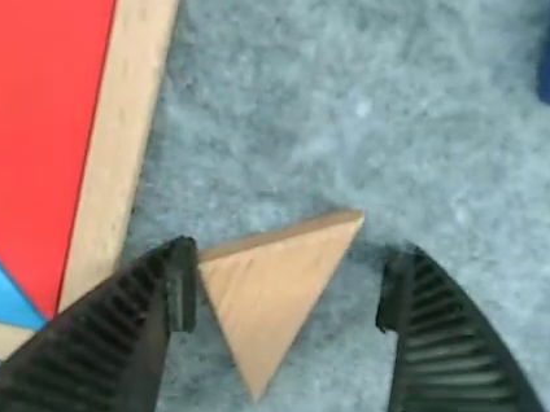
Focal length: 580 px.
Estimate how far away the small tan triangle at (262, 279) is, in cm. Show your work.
Physical size ≈ 2.4 cm
Endpoints: (211, 249), (312, 308)
Size in pixels = √((312 − 211)² + (308 − 249)²) = 117 px
Distance = focal length × physical size / size in pixels = 580 × 2.4 / 117 = 11.9 cm
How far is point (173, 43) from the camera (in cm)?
11.0
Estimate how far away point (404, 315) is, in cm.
9.7
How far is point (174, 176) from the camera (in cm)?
11.9
